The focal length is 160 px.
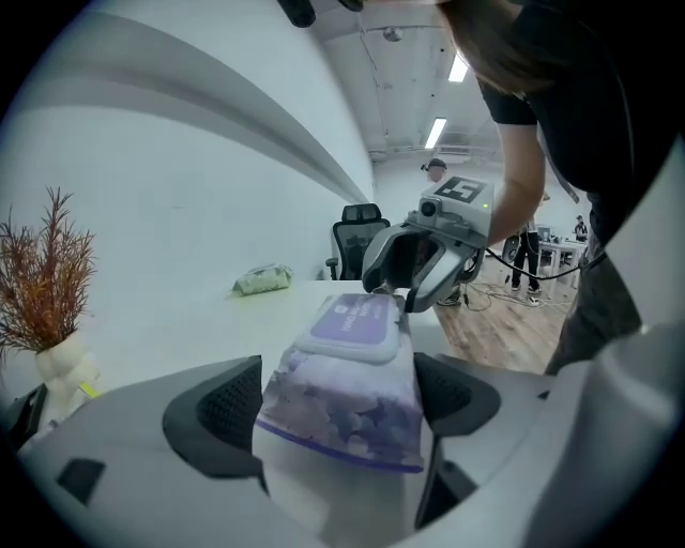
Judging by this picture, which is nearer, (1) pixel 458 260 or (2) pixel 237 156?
(1) pixel 458 260

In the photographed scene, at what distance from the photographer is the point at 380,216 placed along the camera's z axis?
140.0 cm

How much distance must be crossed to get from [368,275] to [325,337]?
7.4 centimetres

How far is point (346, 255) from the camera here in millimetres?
1458

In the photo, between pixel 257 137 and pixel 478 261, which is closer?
pixel 478 261

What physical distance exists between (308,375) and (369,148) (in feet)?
15.848

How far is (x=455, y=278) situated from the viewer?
12.7cm

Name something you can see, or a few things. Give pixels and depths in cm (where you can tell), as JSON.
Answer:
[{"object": "rust-coloured dried plant", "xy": [43, 279]}, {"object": "lid", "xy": [353, 322], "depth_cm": 10.7}]

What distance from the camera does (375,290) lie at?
0.509 feet

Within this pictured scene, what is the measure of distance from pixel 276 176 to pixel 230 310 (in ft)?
2.450

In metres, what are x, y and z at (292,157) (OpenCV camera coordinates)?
(-0.316, -0.751, 0.872)

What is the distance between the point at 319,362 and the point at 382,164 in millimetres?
5191

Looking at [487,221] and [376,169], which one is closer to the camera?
[487,221]

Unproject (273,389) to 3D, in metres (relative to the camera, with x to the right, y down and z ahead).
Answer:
(-0.040, 0.065, 0.077)

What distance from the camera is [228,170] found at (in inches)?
18.59

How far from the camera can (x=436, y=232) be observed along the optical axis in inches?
6.56

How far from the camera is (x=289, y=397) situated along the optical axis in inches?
2.80

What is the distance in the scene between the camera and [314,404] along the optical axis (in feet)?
0.222
